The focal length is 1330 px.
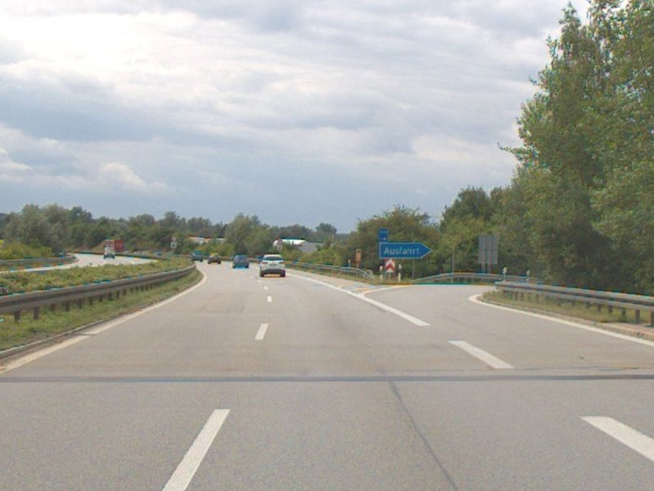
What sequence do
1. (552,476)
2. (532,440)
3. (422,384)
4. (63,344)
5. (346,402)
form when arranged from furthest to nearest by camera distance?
(63,344) > (422,384) > (346,402) > (532,440) > (552,476)

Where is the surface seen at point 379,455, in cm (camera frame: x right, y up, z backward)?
(43, -162, -1082)

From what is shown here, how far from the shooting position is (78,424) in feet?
42.6

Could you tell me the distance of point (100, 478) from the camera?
9.70m

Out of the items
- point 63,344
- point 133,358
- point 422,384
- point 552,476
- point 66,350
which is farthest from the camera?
point 63,344

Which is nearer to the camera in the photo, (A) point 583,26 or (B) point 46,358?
(B) point 46,358

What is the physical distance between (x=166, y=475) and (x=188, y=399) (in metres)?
5.54

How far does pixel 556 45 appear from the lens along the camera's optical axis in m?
50.7

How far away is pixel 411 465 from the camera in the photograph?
10.2 metres

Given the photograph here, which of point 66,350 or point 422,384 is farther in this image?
point 66,350

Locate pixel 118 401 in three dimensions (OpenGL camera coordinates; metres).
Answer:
(-2.35, -1.67, -15.14)

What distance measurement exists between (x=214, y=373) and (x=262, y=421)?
18.8 ft

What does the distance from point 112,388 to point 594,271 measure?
106 feet

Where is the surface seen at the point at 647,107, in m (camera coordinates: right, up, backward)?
(9.29, 3.80, -38.42)

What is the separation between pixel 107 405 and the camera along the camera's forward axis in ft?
48.8

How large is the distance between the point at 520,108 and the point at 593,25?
14.9 ft

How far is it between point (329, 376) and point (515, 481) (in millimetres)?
8679

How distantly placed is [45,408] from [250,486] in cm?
560

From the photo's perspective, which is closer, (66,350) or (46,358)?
(46,358)

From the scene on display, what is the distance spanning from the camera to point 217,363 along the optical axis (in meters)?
20.8

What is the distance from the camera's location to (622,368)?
19306mm

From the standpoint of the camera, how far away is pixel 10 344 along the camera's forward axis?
23047mm

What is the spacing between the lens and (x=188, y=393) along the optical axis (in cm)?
1590
